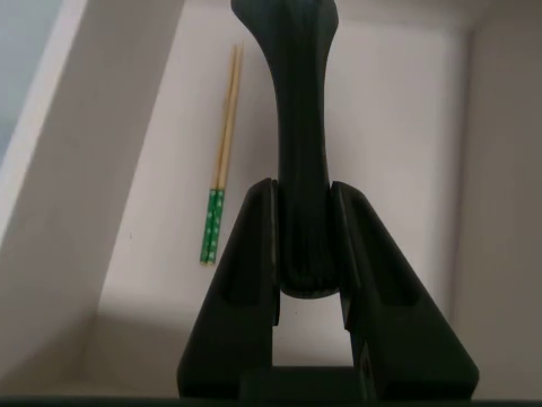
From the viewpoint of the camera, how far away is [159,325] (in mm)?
348

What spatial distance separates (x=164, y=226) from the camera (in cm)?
37.0

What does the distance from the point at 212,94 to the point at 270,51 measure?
0.867 ft

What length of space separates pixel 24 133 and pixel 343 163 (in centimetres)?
27.3

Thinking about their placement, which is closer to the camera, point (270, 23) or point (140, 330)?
point (270, 23)

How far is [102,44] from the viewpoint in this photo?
0.29 meters

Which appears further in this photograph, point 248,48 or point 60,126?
point 248,48

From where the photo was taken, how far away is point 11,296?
0.800 ft

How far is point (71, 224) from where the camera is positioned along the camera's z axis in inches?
11.54

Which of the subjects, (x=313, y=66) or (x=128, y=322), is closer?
(x=313, y=66)

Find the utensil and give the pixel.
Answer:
[299, 102]

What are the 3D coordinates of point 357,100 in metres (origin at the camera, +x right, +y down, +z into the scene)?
(0.094, -0.112, 0.399)

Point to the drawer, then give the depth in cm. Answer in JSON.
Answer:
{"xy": [43, 226], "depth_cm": 26.2}

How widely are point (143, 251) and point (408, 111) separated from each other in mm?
310

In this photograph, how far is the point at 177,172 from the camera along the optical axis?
1.254 feet

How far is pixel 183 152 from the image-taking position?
1.270ft

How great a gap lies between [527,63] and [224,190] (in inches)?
10.90

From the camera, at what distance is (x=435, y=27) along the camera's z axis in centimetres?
41.1

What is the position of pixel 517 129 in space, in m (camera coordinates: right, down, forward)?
(0.183, -0.055, 0.268)
